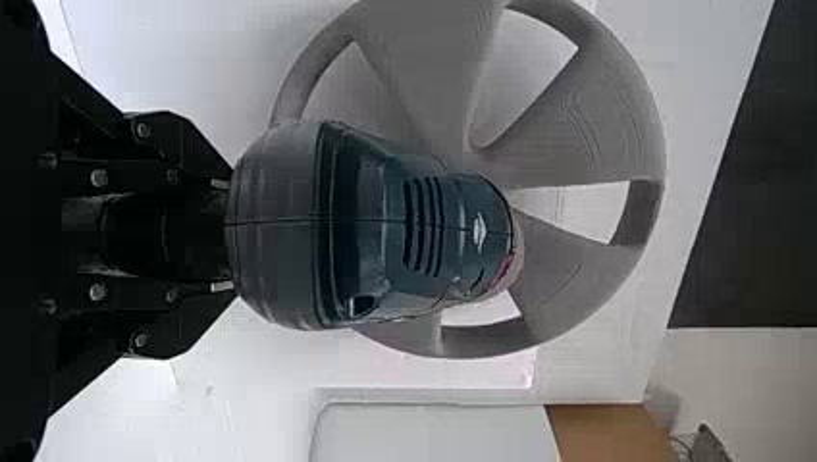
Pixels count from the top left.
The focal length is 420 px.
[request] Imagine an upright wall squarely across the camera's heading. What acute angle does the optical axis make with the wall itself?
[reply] 23°
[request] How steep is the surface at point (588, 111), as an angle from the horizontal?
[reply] 8°
